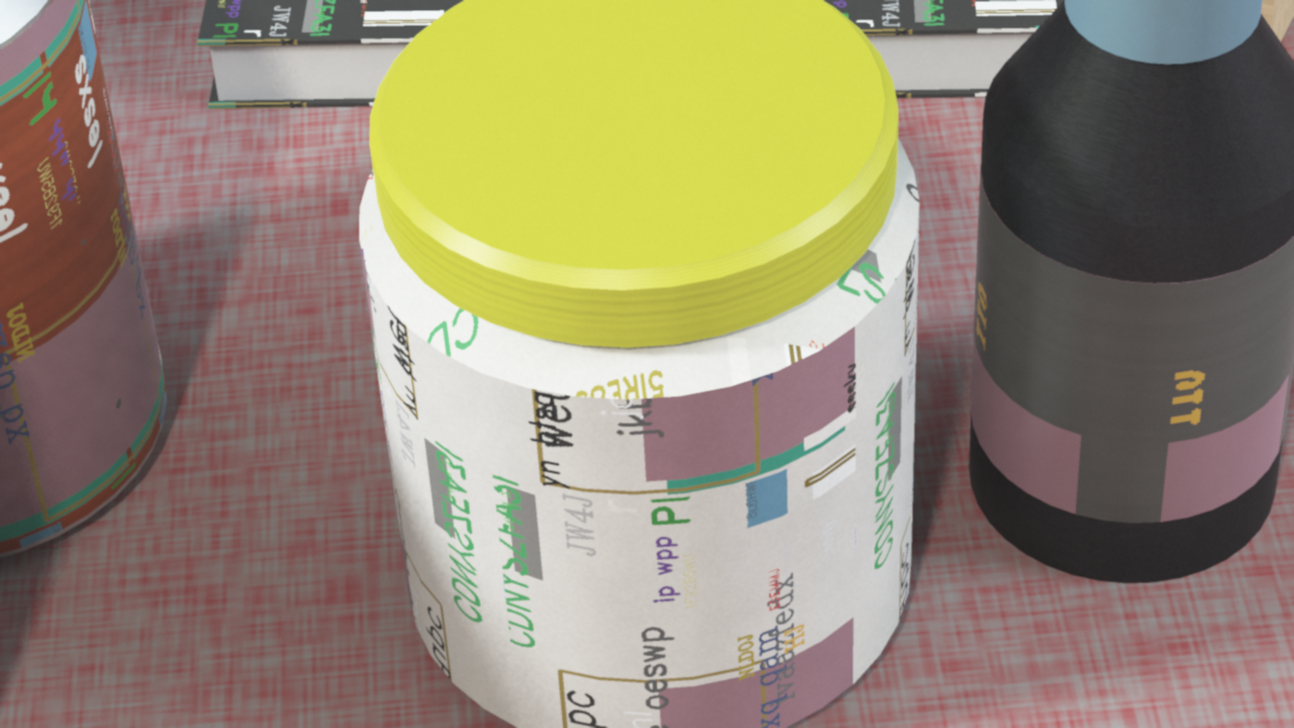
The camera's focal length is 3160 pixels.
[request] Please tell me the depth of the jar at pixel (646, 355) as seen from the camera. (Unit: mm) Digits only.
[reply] 453
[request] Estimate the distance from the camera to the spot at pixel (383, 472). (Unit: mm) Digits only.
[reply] 565
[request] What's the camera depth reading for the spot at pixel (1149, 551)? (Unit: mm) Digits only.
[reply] 532
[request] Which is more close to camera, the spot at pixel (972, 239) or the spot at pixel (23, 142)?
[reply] spot at pixel (23, 142)
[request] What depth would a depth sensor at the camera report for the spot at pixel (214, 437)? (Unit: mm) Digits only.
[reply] 573
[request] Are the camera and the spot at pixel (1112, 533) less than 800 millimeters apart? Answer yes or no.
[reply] yes
